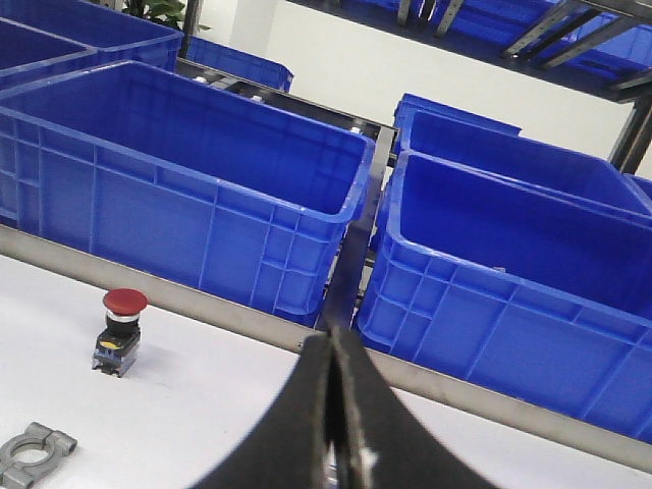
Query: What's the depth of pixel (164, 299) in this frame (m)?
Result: The z-distance from the camera to pixel (164, 299) is 0.601 m.
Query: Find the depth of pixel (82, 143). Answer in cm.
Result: Along the camera's viewing axis, pixel (82, 143) is 54.1 cm out.
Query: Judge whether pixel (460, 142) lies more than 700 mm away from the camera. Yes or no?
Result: Yes.
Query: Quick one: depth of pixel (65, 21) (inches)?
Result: The depth of pixel (65, 21) is 43.7 in.
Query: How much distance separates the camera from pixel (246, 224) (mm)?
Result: From where the picture was taken, pixel (246, 224) is about 549 mm away.
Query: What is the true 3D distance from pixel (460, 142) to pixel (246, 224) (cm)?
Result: The Euclidean distance from pixel (460, 142) to pixel (246, 224) measures 68.2 cm.
